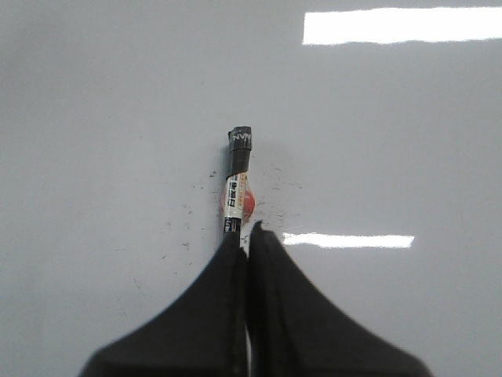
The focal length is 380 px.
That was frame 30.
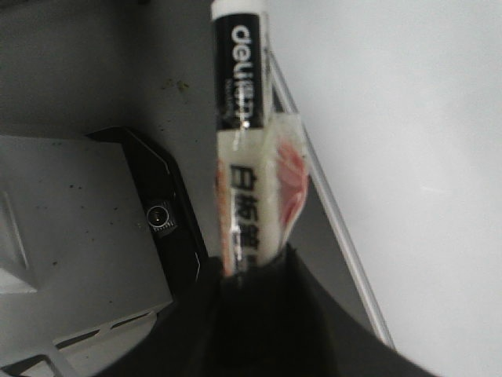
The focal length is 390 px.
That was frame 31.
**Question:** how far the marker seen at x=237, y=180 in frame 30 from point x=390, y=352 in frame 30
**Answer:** 10.3 inches

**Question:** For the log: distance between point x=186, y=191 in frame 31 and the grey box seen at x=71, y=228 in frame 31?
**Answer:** 19.5 inches

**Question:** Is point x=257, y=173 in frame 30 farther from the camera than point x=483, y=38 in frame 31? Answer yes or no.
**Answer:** yes

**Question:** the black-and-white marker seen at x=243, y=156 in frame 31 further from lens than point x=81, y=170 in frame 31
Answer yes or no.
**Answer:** no

